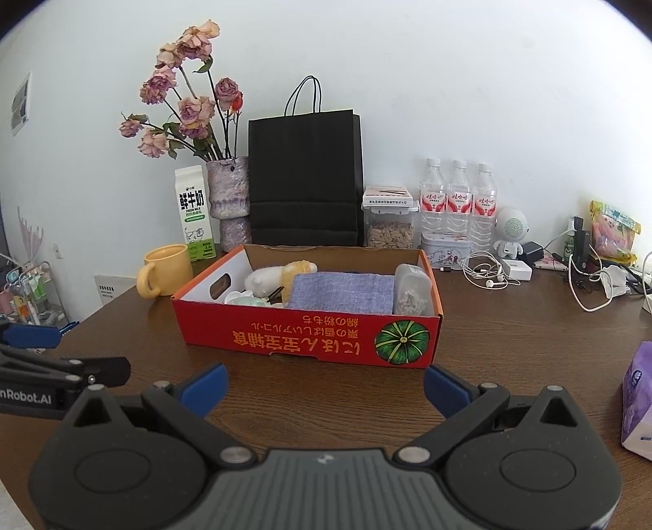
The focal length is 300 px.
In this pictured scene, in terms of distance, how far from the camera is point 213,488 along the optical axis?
1.71 inches

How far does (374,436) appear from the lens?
25.1 centimetres

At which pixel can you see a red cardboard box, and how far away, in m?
(309, 341), 0.339 m

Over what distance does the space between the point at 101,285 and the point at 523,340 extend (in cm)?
154.3

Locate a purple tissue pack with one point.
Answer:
[637, 402]

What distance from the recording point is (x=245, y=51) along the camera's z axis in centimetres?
60.2

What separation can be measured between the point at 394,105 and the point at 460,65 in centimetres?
20.3

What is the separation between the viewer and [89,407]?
63mm

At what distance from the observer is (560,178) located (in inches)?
21.71

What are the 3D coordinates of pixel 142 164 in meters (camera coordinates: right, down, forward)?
(-0.629, -0.446, 0.827)

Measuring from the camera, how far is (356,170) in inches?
23.35

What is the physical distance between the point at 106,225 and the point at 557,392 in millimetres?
1378

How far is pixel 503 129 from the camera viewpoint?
0.550m

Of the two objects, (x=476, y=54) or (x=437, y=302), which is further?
(x=476, y=54)

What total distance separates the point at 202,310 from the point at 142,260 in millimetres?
861

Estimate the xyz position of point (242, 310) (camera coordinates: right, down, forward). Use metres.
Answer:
(-0.096, 0.018, 0.336)

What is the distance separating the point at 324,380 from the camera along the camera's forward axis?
0.322m

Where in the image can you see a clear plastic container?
[411,290]

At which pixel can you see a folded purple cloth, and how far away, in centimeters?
(340, 294), 37.5 centimeters

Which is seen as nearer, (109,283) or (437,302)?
(437,302)

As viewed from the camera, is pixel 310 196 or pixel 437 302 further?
pixel 310 196
